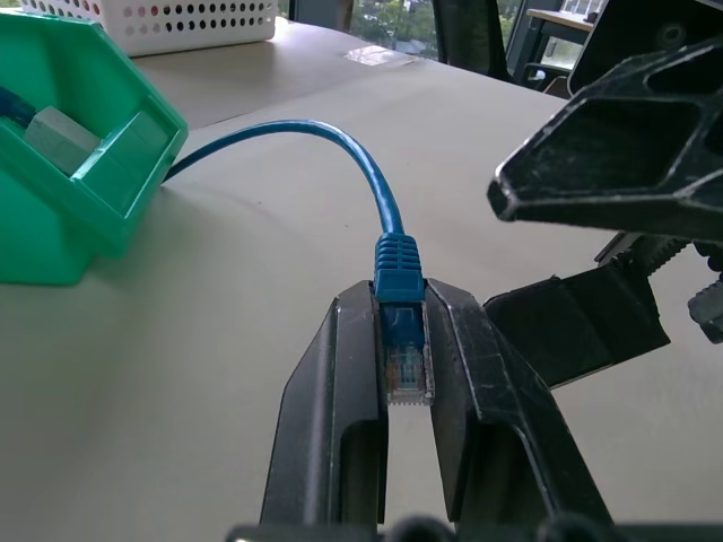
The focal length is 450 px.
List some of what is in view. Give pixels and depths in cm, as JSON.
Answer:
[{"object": "pale block", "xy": [63, 134], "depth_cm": 18.4}]

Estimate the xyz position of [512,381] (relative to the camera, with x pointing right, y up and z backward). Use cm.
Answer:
(2.3, -1.6, -6.6)

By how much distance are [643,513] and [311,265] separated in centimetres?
15.4

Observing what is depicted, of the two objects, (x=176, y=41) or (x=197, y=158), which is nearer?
(x=197, y=158)

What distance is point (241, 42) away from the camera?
48.9cm

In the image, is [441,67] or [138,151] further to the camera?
[441,67]

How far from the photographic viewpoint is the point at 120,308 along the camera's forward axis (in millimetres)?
171

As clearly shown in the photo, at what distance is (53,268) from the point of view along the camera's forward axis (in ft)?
0.544

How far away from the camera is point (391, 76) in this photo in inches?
19.32

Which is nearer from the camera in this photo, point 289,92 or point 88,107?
point 88,107

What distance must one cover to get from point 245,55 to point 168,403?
426 mm

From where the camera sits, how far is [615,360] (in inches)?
4.80

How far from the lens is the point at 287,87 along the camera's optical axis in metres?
0.408

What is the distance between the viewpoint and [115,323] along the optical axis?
0.165 metres

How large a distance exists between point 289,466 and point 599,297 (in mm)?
108

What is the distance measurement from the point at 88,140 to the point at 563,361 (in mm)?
205

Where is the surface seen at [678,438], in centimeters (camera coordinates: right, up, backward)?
(11.5, -6.1, -15.9)

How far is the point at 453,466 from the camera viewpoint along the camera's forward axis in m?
0.066
